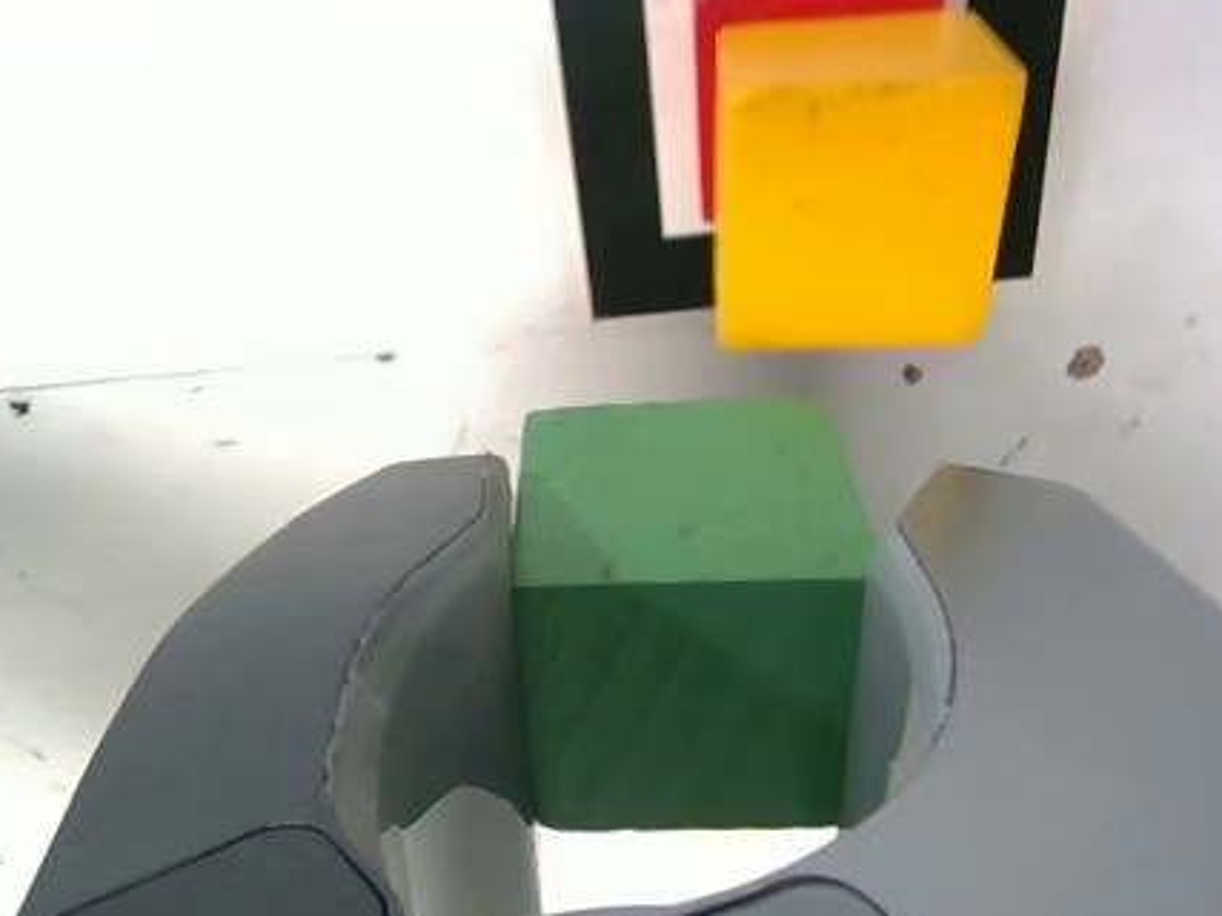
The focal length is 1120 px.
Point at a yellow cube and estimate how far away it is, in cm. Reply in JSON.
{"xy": [865, 127], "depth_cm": 15.4}
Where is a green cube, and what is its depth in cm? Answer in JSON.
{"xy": [636, 691], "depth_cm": 11.6}
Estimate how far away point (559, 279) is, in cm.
25.9
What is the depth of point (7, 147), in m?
0.253
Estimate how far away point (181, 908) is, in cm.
7.1
